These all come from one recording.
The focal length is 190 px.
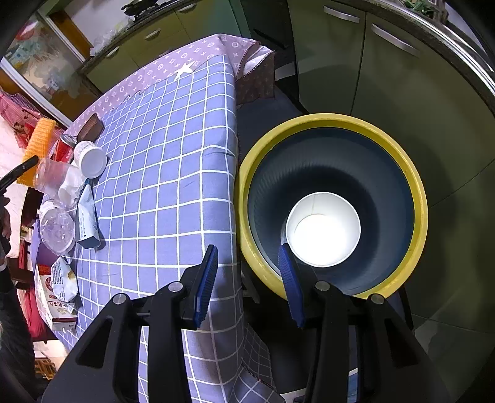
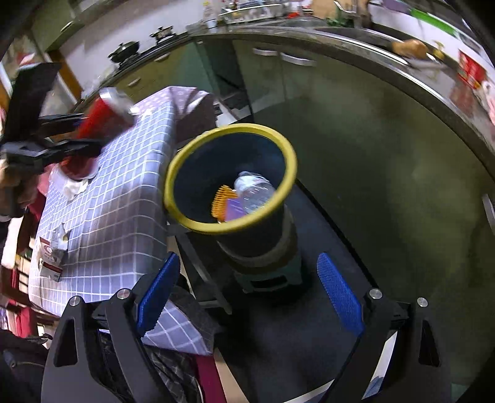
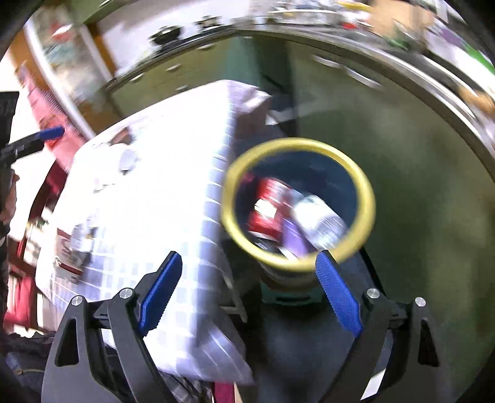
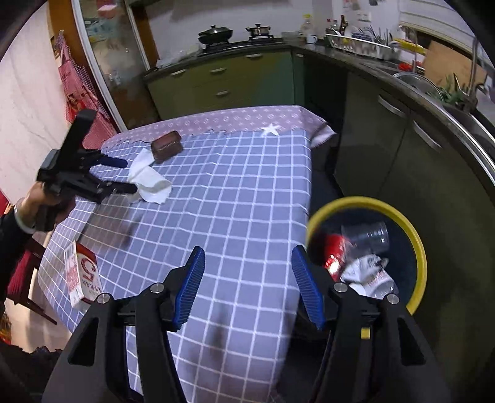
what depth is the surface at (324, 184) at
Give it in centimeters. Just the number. 115.6
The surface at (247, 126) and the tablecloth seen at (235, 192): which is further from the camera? surface at (247, 126)
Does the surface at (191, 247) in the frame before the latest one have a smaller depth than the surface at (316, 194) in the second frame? Yes.
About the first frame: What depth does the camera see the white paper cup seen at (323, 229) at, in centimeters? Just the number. 30.9
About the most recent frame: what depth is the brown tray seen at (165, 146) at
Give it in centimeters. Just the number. 37.2
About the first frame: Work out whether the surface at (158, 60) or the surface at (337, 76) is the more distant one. surface at (337, 76)
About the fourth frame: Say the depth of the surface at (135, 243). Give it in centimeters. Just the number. 26.1
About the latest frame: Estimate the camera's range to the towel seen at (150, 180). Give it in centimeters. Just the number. 31.9
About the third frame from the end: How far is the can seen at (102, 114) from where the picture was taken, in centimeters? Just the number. 13.1
